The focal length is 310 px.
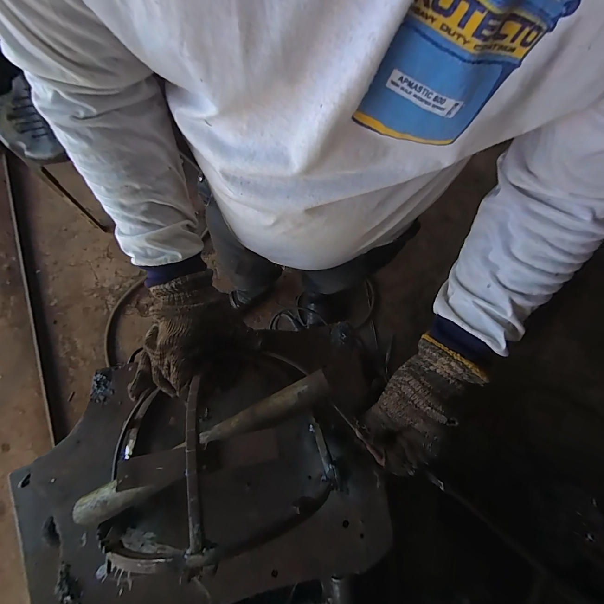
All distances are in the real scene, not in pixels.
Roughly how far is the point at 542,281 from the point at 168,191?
0.377m

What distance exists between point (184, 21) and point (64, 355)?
1421 mm

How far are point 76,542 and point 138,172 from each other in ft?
1.403

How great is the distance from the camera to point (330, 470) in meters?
0.356

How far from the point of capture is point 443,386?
0.314m

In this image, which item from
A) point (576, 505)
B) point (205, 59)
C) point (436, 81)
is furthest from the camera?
point (576, 505)

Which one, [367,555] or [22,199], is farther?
[22,199]

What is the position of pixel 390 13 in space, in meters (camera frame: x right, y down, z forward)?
(0.038, -0.124, 0.133)

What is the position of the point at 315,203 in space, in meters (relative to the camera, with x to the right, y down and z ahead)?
(0.011, -0.079, 0.249)

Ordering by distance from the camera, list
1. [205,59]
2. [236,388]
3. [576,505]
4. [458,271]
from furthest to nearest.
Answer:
[576,505] → [236,388] → [458,271] → [205,59]

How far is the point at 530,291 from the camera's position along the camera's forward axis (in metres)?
0.289

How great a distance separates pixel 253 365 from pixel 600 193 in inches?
14.68

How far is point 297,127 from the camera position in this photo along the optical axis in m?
0.208

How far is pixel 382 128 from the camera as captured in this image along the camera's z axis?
20.1 cm

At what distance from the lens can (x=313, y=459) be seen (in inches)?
14.94

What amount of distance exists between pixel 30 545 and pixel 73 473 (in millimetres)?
465

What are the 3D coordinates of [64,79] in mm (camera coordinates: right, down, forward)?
(-181, -169, 235)

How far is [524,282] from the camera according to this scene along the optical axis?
288mm

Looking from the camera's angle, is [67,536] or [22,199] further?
[22,199]

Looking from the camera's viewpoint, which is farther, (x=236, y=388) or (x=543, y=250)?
(x=236, y=388)

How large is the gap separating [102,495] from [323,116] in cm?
40.5

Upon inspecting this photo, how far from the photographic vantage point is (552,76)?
0.158m

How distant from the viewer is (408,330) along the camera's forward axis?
1.252 m
